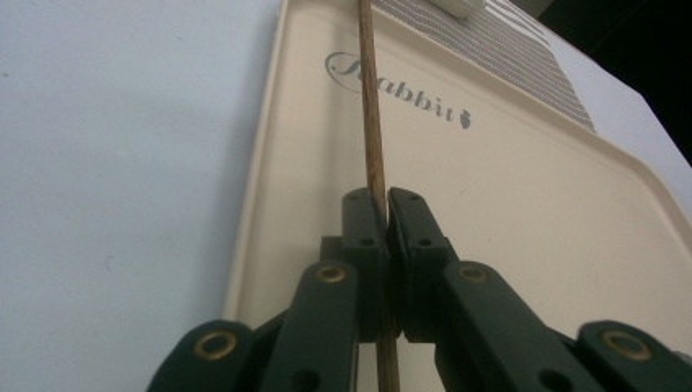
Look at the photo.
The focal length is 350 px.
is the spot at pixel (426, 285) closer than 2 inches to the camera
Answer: no
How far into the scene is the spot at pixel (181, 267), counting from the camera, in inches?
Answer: 3.9 inches
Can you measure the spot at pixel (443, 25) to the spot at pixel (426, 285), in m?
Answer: 0.274 metres
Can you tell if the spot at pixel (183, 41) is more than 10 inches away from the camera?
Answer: no
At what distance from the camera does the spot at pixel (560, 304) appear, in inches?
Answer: 6.9 inches
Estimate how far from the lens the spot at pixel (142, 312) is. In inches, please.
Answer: 3.5 inches
